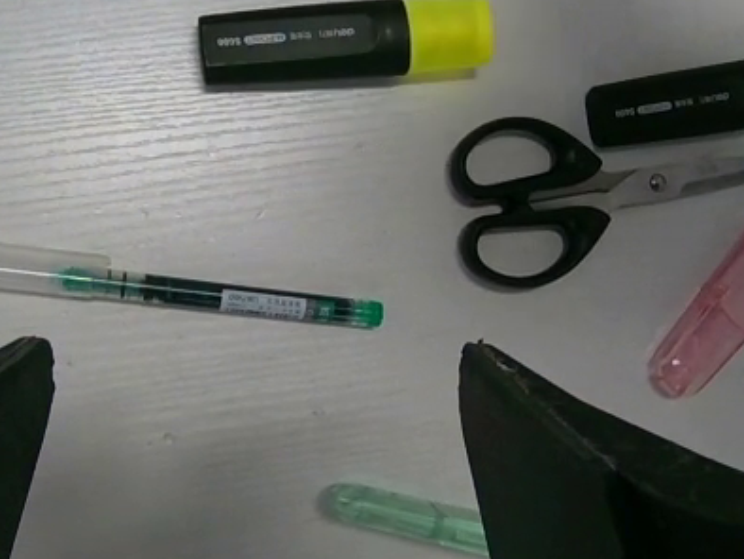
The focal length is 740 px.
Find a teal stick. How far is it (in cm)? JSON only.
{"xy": [401, 518], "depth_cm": 25.5}
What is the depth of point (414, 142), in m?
0.276
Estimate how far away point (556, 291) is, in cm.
28.7
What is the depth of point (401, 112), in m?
0.275
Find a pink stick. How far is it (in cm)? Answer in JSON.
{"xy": [731, 308], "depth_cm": 28.9}
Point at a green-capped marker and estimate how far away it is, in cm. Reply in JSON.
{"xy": [712, 99], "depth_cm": 28.5}
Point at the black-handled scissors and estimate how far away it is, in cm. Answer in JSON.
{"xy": [539, 201], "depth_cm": 28.3}
